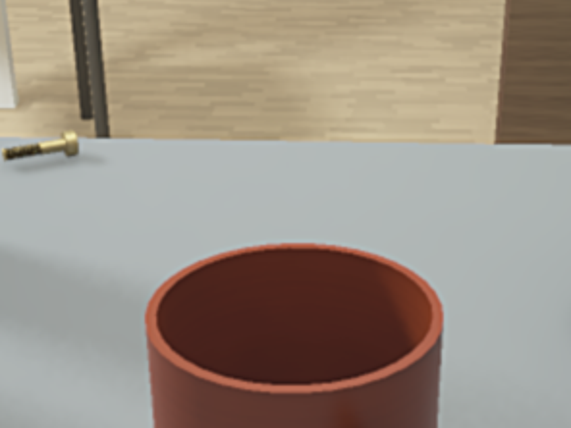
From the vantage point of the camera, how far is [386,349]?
1.194ft

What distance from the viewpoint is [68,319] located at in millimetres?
548

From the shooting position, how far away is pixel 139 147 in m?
0.74

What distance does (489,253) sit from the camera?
0.60 metres

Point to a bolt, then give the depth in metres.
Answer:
(47, 147), 0.713 metres

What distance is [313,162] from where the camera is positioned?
71.2 centimetres

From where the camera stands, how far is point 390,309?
1.171 feet

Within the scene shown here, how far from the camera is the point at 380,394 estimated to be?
0.30 metres

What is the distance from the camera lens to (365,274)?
359mm
